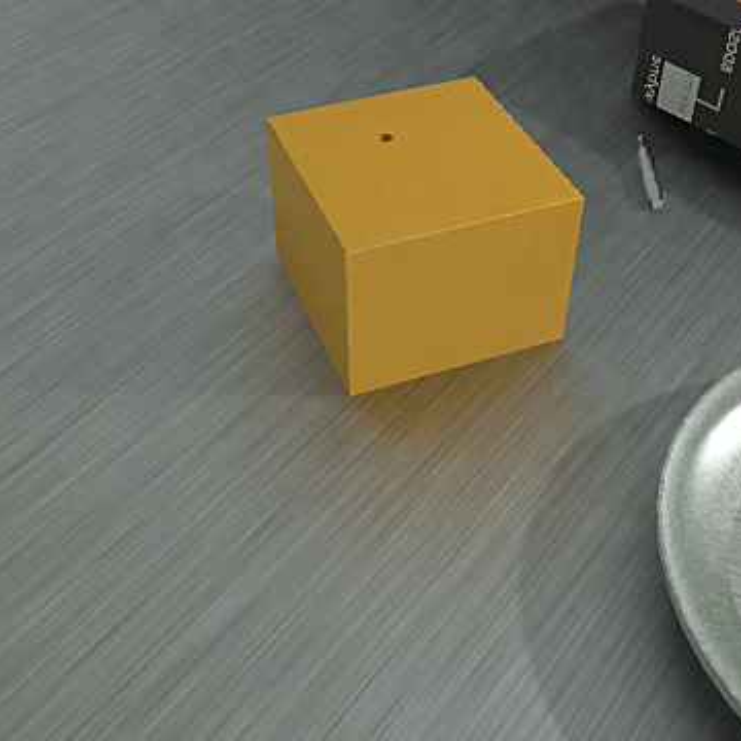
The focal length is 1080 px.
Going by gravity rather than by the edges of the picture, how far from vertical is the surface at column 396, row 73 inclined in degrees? 90°
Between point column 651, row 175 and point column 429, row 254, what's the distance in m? 0.170 m
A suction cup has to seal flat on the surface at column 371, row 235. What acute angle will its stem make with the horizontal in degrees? 89°
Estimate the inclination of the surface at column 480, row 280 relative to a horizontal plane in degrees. 90°
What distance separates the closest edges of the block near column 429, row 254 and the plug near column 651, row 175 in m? 0.077 m
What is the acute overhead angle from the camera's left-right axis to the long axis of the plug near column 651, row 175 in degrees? 87°
